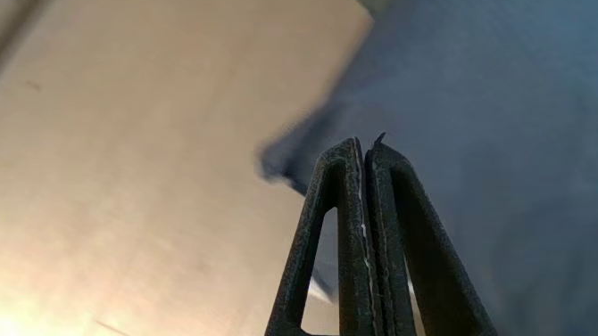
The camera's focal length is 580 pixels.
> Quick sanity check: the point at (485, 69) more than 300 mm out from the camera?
yes
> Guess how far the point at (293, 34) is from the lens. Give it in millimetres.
1052 mm
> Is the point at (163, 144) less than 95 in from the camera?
yes
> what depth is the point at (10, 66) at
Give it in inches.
42.2 in
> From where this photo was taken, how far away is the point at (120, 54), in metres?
1.064 m
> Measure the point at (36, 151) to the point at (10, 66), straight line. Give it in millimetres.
183 mm
